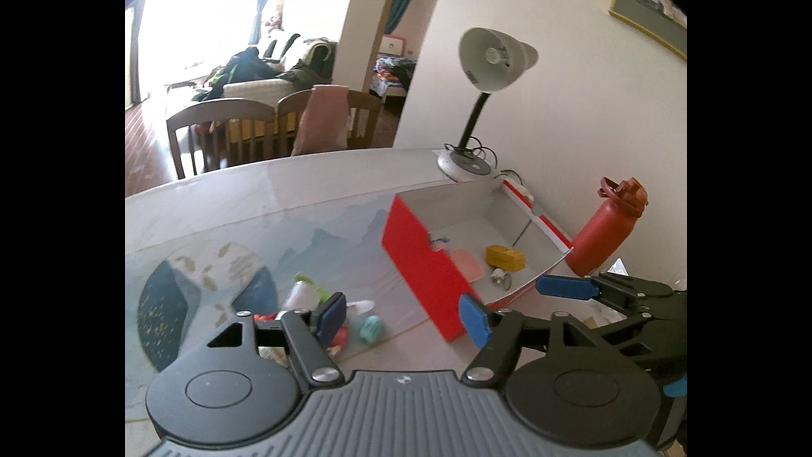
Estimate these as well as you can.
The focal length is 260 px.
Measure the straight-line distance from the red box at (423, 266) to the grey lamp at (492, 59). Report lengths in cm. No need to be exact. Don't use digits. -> forty-two centimetres
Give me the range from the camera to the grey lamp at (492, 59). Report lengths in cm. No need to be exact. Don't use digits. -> forty-two centimetres
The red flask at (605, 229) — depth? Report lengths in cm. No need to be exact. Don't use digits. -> forty-five centimetres
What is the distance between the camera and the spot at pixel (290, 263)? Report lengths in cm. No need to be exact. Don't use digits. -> thirty-seven centimetres
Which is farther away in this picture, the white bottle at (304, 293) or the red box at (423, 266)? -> the red box
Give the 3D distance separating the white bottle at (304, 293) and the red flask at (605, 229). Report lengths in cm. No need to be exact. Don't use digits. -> fifty-nine centimetres
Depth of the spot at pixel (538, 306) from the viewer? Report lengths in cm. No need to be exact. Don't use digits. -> forty-four centimetres
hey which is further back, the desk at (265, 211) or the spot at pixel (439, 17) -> the spot at pixel (439, 17)
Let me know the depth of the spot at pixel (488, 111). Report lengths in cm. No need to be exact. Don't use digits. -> eighty-three centimetres
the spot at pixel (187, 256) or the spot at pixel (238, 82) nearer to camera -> the spot at pixel (187, 256)
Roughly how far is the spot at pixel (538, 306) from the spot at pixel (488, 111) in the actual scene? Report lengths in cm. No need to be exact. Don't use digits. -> seventy centimetres
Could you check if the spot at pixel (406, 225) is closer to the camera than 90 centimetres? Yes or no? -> yes
